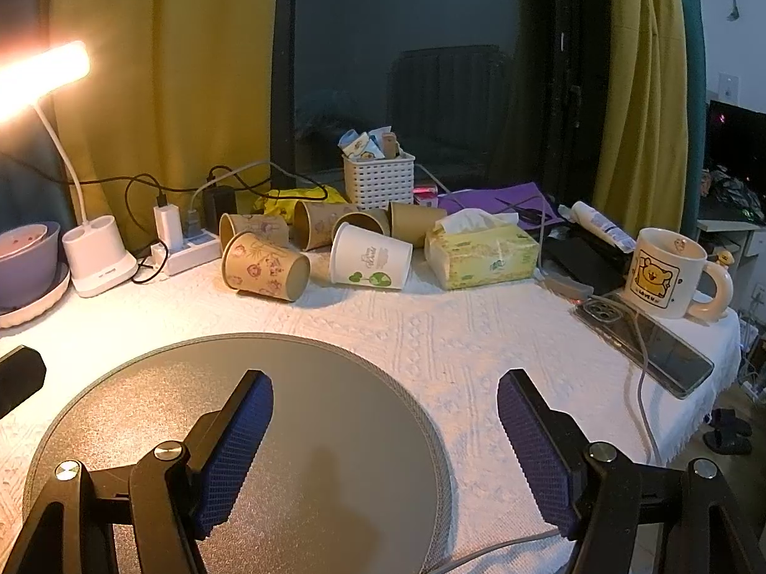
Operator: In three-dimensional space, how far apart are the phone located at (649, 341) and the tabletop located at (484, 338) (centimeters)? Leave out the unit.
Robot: 17.9
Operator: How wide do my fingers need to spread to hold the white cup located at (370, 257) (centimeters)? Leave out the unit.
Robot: 8.7
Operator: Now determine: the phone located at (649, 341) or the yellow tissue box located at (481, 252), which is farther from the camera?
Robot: yellow tissue box
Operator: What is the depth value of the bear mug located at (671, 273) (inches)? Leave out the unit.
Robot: 13.7
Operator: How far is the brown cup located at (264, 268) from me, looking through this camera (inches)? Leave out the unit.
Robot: 15.5
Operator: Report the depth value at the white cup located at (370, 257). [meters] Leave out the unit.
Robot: 0.416
